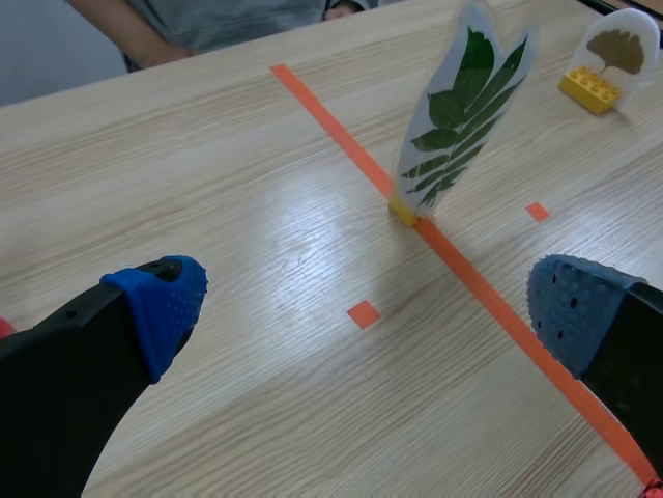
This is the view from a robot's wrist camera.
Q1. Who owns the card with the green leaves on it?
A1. I can't tell who owns it from this photo.

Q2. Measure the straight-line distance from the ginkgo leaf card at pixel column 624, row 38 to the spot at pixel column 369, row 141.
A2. About 30.9 centimeters.

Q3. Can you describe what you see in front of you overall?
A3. I see a light wood-grain tabletop with a long orange strip running diagonally across it and two small orange squares. Two clear-edged cards showing leaves stand upright on yellow bases, one on the strip and one near the top right corner. My two blue-tipped gripper fingers reach in from the sides, and part of a person is visible at the far edge of the table.

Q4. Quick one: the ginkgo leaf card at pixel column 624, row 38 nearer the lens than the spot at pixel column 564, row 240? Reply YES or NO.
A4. NO.

